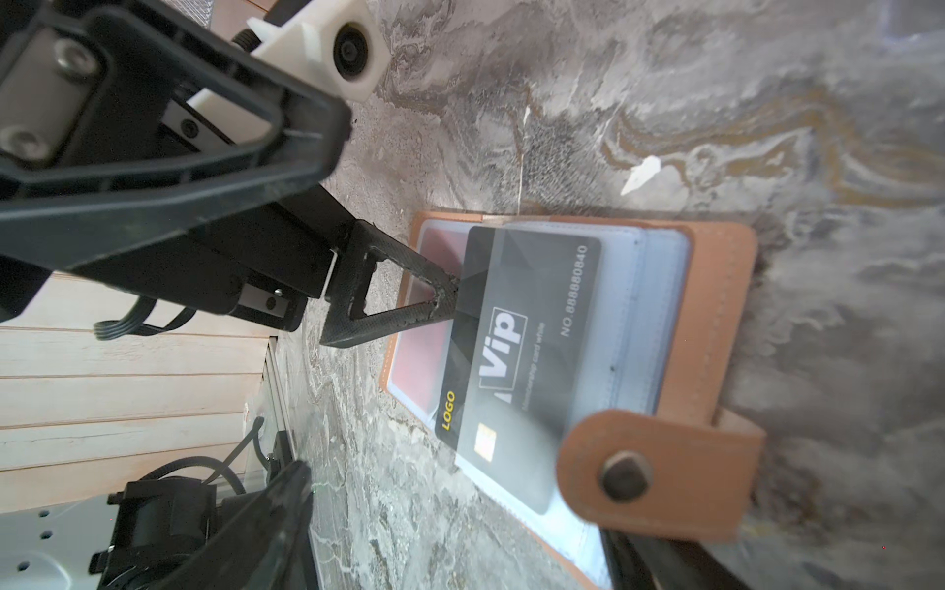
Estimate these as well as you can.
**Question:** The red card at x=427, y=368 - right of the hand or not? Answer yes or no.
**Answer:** No.

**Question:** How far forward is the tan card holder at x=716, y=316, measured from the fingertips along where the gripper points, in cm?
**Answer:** Around 0.7 cm forward.

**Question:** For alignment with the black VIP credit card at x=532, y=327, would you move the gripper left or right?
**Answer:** The black VIP credit card at x=532, y=327? right.

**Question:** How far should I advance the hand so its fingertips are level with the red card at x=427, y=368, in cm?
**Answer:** The red card at x=427, y=368 is 6.9 cm ahead.

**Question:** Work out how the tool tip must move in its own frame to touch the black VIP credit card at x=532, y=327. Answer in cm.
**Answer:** Move 2.6 cm right, 2.7 cm up and 3.4 cm forward.

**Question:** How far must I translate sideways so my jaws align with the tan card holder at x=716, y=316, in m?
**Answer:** Close to 0.063 m right.

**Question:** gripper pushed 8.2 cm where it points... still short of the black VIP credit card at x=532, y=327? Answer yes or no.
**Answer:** No.

